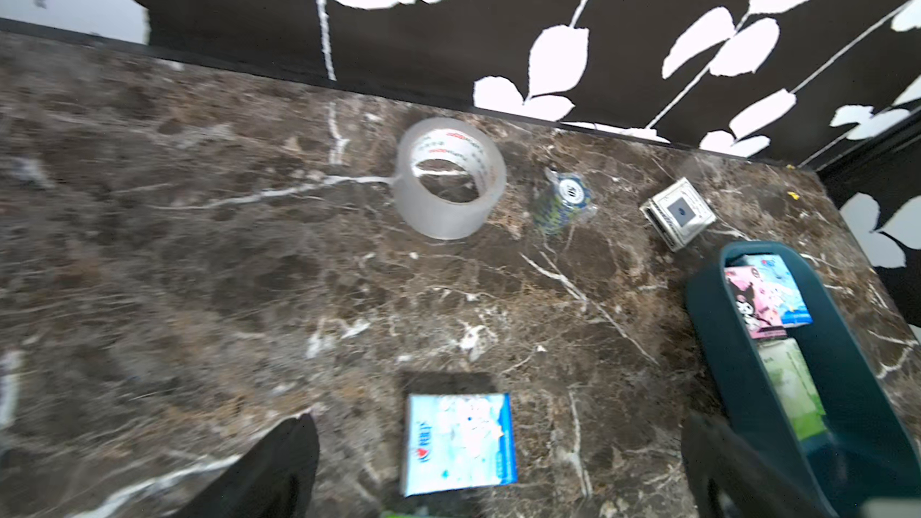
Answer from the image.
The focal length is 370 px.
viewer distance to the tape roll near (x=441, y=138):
13.8 inches
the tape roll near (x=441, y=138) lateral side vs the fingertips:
Left
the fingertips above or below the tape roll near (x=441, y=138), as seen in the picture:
Below
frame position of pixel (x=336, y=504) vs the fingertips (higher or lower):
Lower
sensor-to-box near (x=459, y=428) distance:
9.7 inches
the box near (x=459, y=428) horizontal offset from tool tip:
1.3 inches to the left
